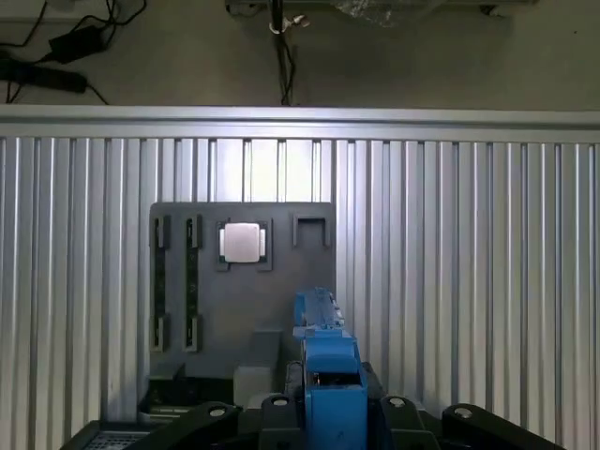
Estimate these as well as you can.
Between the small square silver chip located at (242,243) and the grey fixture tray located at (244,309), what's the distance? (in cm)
7.5 centimeters
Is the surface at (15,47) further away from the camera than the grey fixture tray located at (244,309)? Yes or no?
Yes
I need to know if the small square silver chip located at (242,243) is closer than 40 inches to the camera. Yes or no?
Yes
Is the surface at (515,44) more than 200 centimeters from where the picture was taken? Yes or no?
No
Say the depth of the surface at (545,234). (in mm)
421 millimeters
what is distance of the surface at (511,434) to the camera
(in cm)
9.0 centimeters
